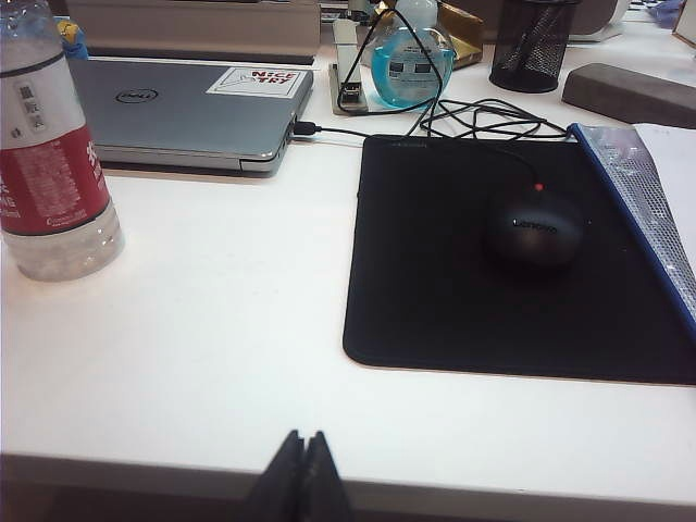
Query: From the laptop at pixel (179, 109), how far is the bottle at pixel (49, 163)?
Result: approx. 0.23 m
Query: In this picture, how far from the camera is the mouse at pixel (533, 231)?
Result: approx. 0.30 m
Query: Estimate the distance from the camera to point (332, 122).
Result: approx. 0.51 m
Query: depth of the bottle at pixel (49, 163)
Result: approx. 0.27 m
